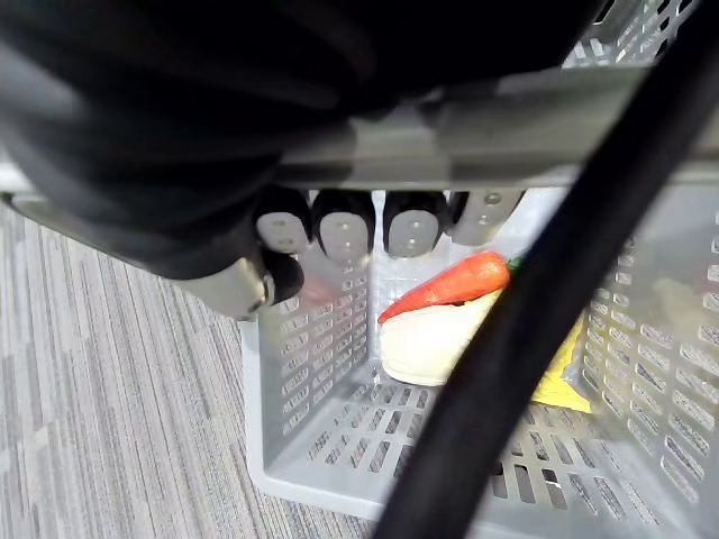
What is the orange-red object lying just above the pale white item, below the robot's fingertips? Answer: A carrot
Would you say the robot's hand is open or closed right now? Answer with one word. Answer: Open
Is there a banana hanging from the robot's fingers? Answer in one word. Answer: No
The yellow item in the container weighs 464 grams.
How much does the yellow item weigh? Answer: The yellow item weighs 464 grams.
Which is closer to where the photo was taken from, the point at column 327, row 437 or the point at column 373, row 498? Answer: the point at column 373, row 498
